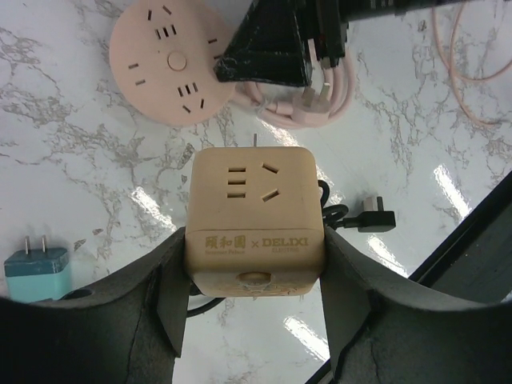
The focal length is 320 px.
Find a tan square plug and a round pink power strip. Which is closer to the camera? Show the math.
Tan square plug: at (254, 234), depth ≈ 12.1 cm
Round pink power strip: at (168, 44), depth ≈ 24.4 cm
Depths: 12.1 < 24.4
Closer: tan square plug
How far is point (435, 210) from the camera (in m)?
0.385
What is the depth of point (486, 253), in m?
0.419
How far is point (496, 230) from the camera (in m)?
0.416
